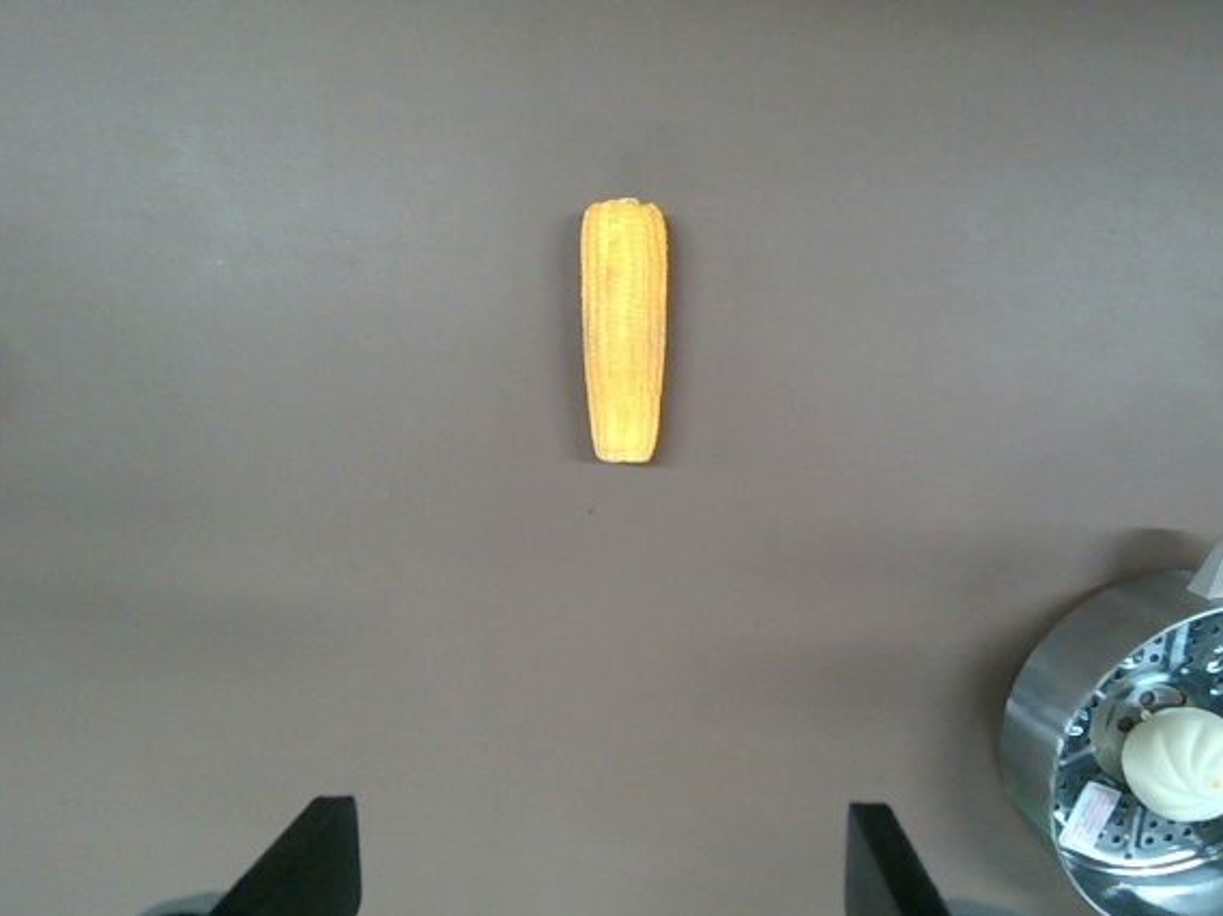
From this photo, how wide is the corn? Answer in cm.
4.9cm
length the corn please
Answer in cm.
15.3cm
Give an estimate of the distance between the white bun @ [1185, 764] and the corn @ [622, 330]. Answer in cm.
46.8cm
